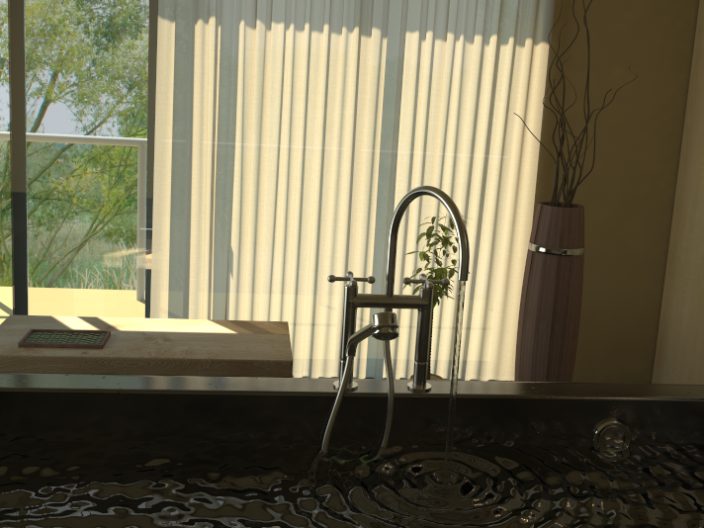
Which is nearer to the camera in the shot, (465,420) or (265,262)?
(465,420)

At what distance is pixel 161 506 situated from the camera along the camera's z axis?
158 cm

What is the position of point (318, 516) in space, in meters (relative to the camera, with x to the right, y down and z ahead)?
(-0.06, 0.45, 1.58)

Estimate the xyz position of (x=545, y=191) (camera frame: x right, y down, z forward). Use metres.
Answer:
(0.91, -0.34, 4.12)

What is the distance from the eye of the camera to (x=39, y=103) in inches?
156

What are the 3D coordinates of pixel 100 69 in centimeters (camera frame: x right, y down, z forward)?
(-114, -88, 396)

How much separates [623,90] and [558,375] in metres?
1.46

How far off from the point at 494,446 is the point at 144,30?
9.12 ft

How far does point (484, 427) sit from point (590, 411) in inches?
9.6

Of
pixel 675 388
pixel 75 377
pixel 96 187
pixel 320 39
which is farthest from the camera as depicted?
pixel 96 187

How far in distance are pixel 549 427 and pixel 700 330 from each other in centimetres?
228

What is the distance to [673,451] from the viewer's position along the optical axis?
6.41 feet

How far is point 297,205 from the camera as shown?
13.1 ft

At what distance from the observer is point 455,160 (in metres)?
4.00

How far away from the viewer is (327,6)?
12.5 ft

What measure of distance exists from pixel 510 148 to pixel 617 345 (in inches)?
45.0

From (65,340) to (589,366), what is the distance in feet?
8.18

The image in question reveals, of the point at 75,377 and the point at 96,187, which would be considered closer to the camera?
the point at 75,377

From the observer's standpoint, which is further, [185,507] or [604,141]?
[604,141]

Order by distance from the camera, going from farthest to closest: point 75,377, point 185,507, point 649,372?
1. point 649,372
2. point 75,377
3. point 185,507

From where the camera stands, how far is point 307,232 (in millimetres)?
3992

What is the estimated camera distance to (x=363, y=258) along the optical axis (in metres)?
4.07

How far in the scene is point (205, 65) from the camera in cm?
380
